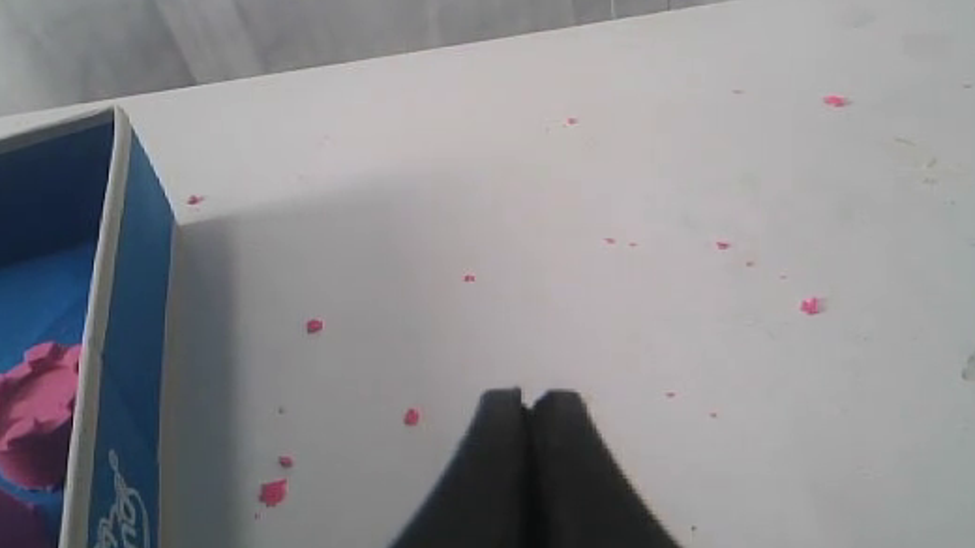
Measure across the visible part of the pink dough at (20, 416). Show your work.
Actual span ≈ 6.4 cm
Endpoints: (12, 482), (30, 350)
Apparent span = √((30 - 12)² + (482 - 350)²) = 133 px
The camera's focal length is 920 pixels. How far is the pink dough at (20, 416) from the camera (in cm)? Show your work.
Depth = focal length · actual span / apparent span = 920 · 6.4 / 133 = 44.3 cm
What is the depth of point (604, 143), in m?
0.583
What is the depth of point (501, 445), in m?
0.098
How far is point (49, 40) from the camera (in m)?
0.784
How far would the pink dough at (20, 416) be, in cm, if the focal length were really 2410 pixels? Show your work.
Depth = focal length · actual span / apparent span = 2410 · 6.4 / 133 = 116.0 cm
